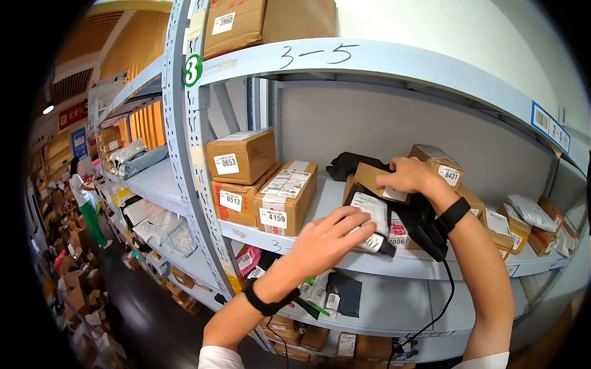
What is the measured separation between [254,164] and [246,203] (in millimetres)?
84

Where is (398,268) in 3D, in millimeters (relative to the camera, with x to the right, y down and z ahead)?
(166, 151, 330)

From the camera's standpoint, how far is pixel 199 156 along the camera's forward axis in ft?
1.149

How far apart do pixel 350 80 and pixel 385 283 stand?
762 mm

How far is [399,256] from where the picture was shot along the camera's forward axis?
1.098 feet

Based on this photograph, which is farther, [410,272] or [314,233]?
[410,272]

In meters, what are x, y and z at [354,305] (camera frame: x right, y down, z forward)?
(0.134, 0.388, 0.556)

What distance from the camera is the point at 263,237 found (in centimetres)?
39.7

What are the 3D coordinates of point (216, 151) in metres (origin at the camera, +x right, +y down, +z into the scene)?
(-0.201, -0.083, 0.343)

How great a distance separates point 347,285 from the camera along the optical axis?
60.8 cm

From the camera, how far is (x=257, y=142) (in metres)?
0.362

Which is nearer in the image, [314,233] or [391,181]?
[314,233]

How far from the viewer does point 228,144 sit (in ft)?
1.087

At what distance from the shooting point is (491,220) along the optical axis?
28.7 cm

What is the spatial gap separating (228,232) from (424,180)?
43.4cm

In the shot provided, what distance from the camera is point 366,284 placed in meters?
0.656

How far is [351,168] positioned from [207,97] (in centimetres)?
45.5

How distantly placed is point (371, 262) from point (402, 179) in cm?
17.4

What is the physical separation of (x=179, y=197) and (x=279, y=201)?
0.333 meters

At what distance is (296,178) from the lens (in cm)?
43.3
